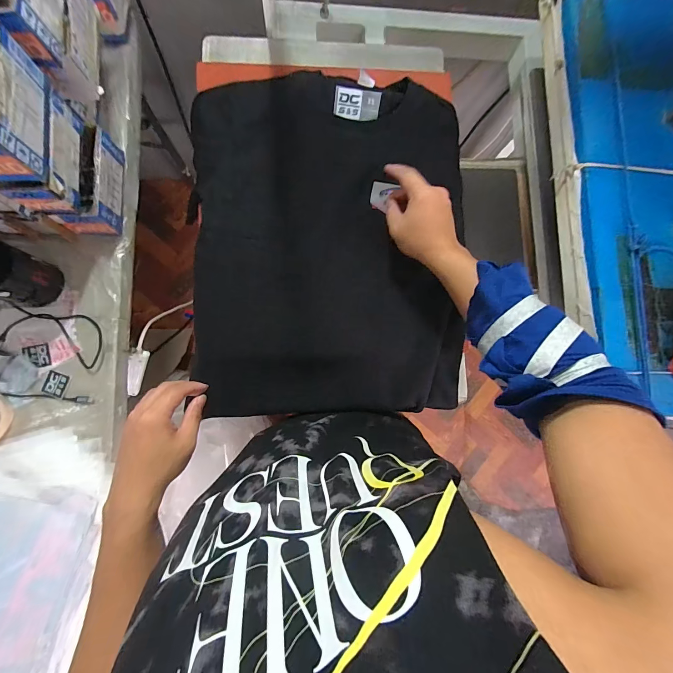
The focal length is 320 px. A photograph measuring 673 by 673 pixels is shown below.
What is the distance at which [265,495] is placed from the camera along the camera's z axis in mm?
275

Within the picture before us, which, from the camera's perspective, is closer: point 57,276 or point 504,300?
point 504,300

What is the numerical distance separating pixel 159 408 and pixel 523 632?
35.1cm

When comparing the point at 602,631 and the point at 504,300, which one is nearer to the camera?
the point at 602,631

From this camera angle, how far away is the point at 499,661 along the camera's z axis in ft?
0.44

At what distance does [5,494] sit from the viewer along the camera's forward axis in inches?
20.09

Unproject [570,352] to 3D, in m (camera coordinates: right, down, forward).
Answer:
(0.211, 0.015, 0.289)

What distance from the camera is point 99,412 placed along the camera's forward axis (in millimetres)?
554

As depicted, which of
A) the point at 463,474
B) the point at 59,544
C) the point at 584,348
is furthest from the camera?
the point at 463,474

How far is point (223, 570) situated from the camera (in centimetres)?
21.9

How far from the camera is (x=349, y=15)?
665 millimetres

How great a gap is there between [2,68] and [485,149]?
1.23 m

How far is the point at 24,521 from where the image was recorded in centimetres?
51.6

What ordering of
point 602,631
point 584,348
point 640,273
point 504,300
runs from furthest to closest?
point 640,273
point 504,300
point 584,348
point 602,631

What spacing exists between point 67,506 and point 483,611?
2.132ft

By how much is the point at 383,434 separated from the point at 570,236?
0.36m

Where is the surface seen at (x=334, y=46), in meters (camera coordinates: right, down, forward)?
(-0.003, -0.491, 0.541)

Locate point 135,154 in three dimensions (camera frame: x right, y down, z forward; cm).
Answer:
(-39.5, -35.8, 62.8)

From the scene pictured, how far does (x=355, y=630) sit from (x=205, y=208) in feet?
1.60

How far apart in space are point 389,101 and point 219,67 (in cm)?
27.1

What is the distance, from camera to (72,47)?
0.46m

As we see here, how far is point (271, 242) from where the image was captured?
48.3 cm
